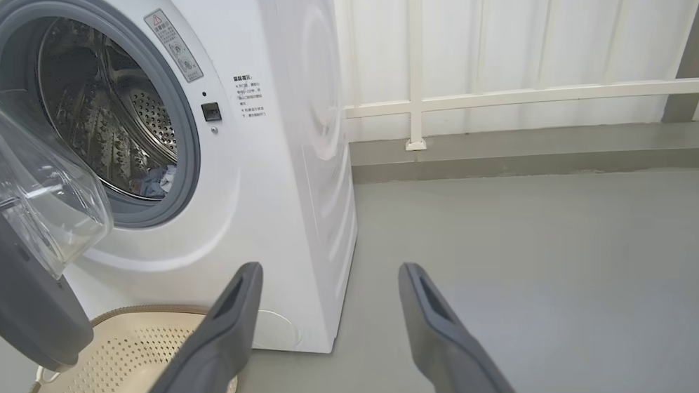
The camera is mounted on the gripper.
Of pixel (674,225) and the rail seen at (537,94), the one farther from the camera is the rail seen at (537,94).
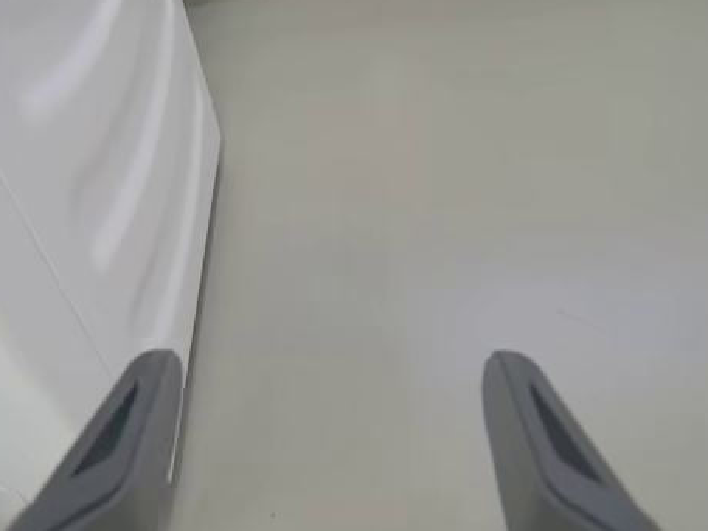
Of pixel (218,306) and pixel (38,221), the one farther from the camera is pixel (218,306).
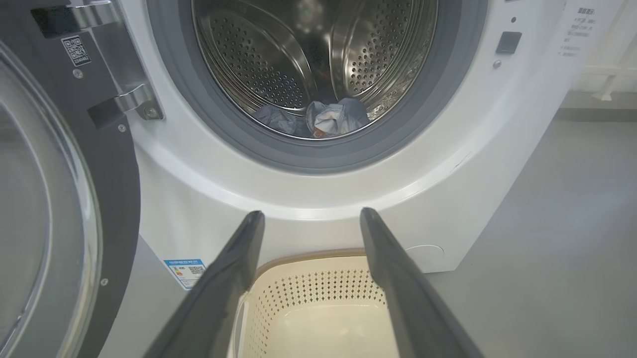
Of the washing machine door seen at (59,199) and the hinge seen at (130,103), the one farther from the camera is the hinge.
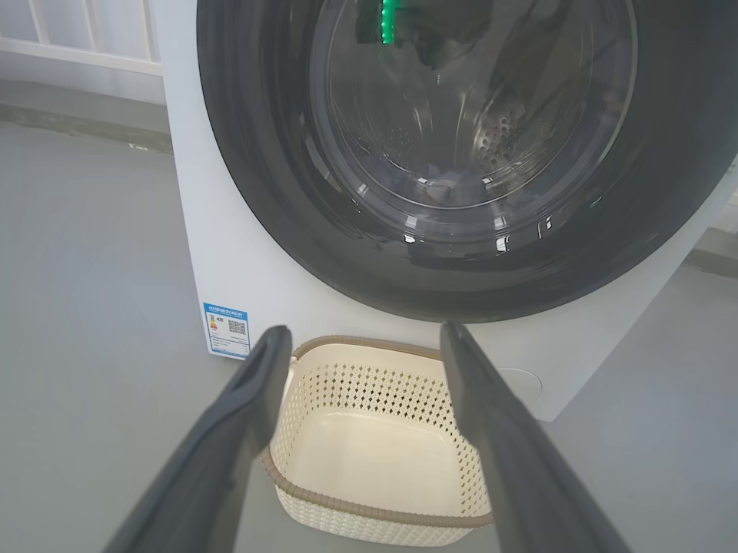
Of the basket seen at (377,523) and the washing machine door seen at (691,169), the one farther from the camera is the basket.
